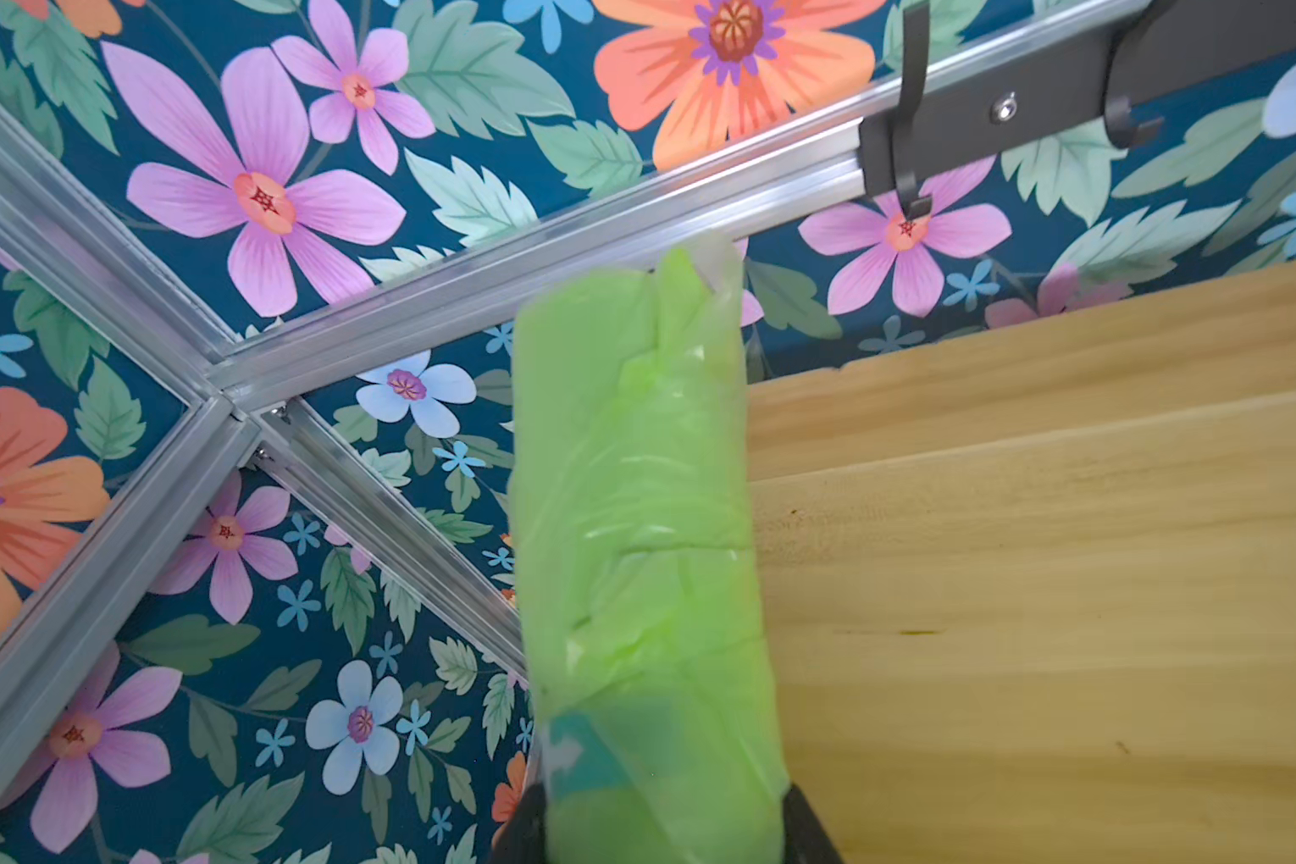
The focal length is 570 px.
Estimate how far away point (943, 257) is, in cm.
30.4
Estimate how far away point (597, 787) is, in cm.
7.8
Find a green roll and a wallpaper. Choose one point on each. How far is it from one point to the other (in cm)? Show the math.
Green roll: at (639, 589), depth ≈ 8.4 cm
Wallpaper: at (243, 827), depth ≈ 35.6 cm
Offset across the image ≈ 32.2 cm
Depth offset = 35.6 - 8.4 = 27.2 cm
Total distance = sqrt(offset across the image^2 + depth offset^2) = sqrt(32.2^2 + 27.2^2) = 42.2 cm
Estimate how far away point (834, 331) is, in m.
0.34
